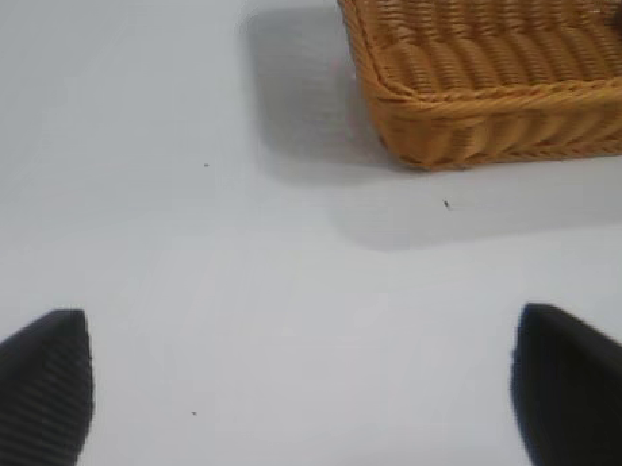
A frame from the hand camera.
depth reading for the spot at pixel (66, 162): 18.2 inches
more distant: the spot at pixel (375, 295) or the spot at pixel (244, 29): the spot at pixel (244, 29)
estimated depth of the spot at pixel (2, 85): 20.0 inches
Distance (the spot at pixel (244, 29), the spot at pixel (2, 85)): 7.4 inches
